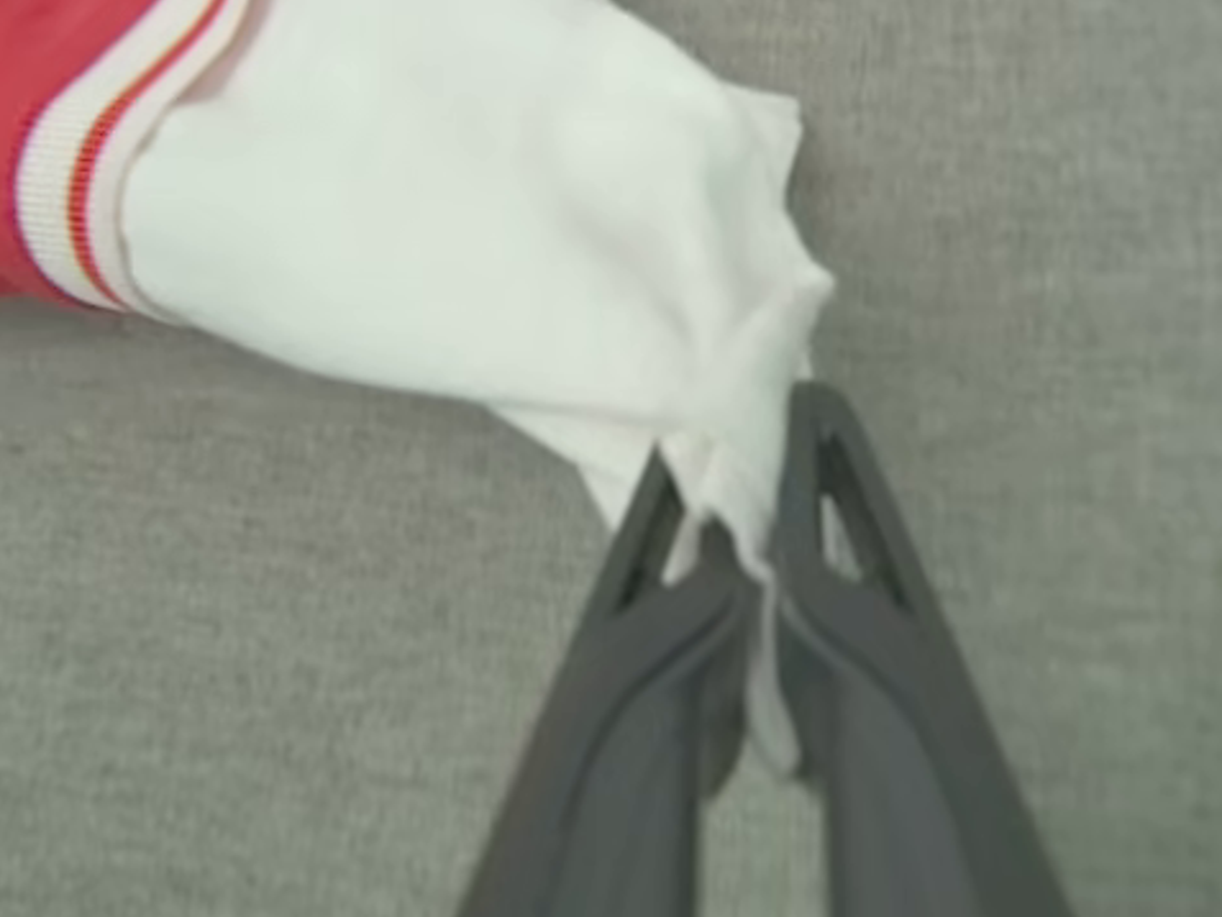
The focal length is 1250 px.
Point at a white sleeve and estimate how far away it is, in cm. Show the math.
Position in the image: (459, 193)
Endpoints: (428, 394), (610, 7)
Apparent span = √((610 - 428)² + (394 - 7)²) = 428 px
Real span ≈ 5.0 cm
Depth = focal length × real span / apparent span = 1250 × 5.0 / 428 = 14.6 cm
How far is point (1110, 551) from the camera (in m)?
0.147
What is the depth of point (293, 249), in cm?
14.6
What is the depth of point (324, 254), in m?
0.145
